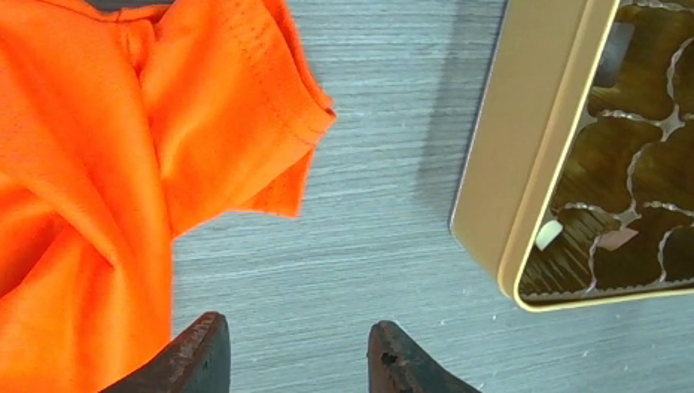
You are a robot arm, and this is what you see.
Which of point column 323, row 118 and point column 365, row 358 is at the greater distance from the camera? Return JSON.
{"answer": "point column 365, row 358"}
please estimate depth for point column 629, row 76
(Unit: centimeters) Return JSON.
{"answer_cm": 27.0}
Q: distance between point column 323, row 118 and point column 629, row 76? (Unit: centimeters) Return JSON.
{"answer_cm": 13.0}
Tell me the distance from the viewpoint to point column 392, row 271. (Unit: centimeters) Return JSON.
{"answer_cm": 32.8}
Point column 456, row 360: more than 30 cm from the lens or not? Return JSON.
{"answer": true}
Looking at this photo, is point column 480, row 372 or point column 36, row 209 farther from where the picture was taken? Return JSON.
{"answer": "point column 480, row 372"}
